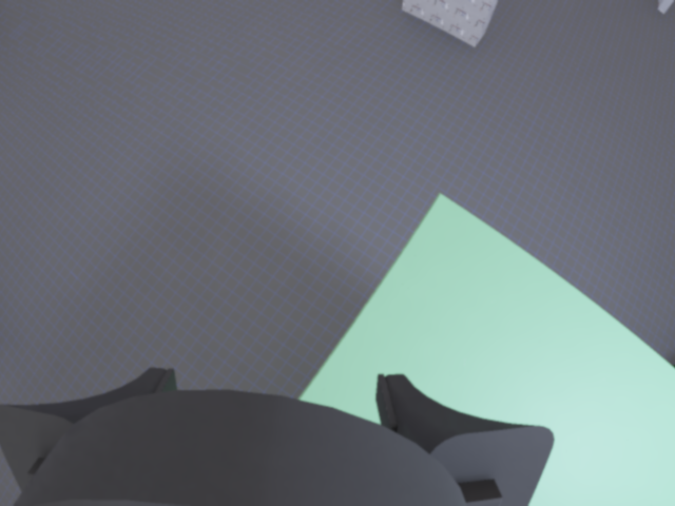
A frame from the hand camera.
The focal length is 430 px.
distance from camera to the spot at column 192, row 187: 146 cm
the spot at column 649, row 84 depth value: 169 cm
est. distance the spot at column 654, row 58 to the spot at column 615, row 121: 70 cm
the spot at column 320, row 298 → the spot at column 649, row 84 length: 196 cm
